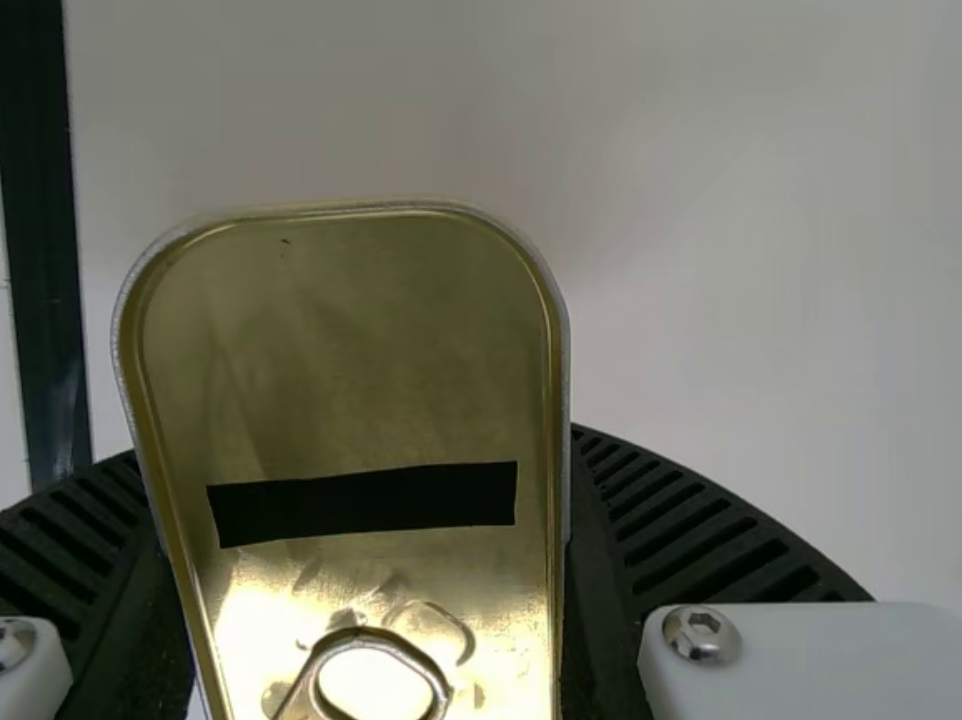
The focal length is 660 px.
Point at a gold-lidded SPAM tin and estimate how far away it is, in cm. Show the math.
Position in the image: (368, 381)
Endpoints: (150, 500), (568, 500)
Span in pixels = 568 - 150 = 418 px
True span ≈ 5.6 cm
Depth = focal length · true span / span in pixels = 660 · 5.6 / 418 = 8.8 cm
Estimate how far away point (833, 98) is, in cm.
17.1
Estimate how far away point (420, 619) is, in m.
0.093
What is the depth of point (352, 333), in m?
0.084
